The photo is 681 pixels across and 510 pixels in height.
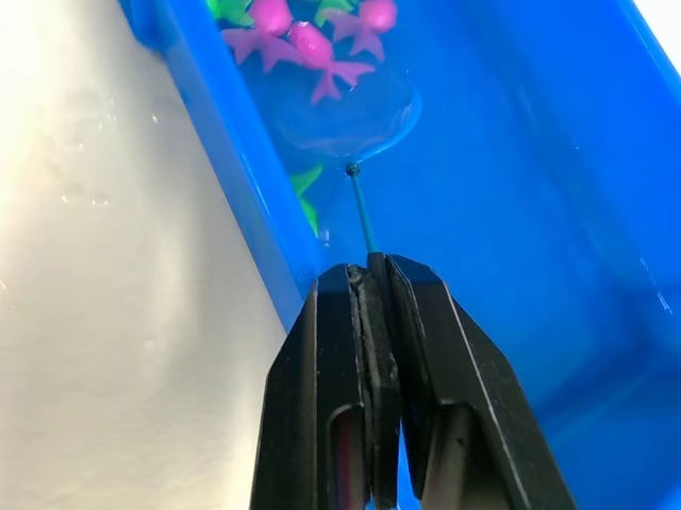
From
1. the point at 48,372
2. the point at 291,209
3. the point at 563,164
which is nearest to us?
the point at 291,209

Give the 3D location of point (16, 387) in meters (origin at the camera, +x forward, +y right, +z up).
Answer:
(0.143, -0.113, -0.047)

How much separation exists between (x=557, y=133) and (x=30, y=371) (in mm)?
251

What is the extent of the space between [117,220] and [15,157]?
0.046 m

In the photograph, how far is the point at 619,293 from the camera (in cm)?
20.7

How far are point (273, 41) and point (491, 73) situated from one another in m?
0.115

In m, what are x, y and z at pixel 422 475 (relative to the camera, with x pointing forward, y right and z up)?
(0.063, 0.013, -0.034)

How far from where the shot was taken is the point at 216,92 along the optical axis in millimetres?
105

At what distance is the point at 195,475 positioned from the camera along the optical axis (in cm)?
15.0

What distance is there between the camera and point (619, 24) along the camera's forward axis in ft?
0.564

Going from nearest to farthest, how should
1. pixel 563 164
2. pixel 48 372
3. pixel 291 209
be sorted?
pixel 291 209, pixel 48 372, pixel 563 164

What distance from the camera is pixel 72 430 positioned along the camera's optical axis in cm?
14.4

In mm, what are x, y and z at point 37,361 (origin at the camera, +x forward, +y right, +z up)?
(146, -108, -39)

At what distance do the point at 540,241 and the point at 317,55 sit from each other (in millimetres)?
135

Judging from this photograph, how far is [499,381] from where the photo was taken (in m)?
0.060

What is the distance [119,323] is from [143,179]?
0.060 metres

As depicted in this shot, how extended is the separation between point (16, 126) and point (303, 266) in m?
0.150

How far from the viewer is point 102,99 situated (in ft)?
0.583

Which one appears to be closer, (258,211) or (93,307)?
(258,211)

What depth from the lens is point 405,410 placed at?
2.57 inches

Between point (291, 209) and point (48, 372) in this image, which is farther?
point (48, 372)

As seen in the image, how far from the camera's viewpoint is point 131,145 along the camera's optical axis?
0.576ft

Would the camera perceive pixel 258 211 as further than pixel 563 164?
No
